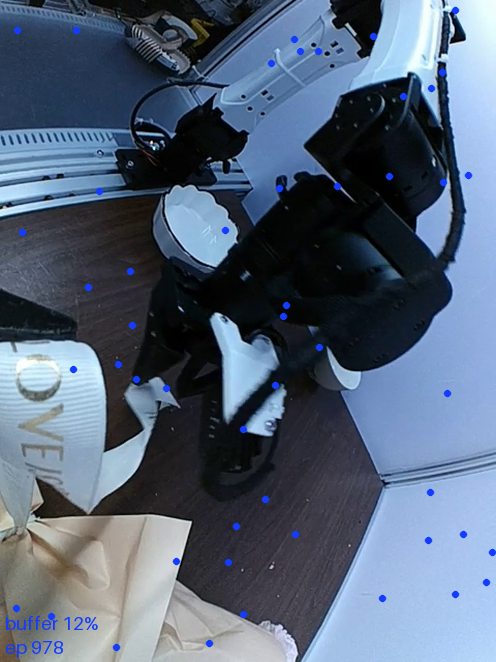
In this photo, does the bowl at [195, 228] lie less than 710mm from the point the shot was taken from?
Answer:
yes
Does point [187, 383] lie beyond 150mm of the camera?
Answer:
yes
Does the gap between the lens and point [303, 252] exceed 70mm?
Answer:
yes
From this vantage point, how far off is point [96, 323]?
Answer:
347mm
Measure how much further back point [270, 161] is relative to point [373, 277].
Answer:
508mm
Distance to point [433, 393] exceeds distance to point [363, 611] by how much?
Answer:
196mm
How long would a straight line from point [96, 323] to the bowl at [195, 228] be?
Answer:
226mm
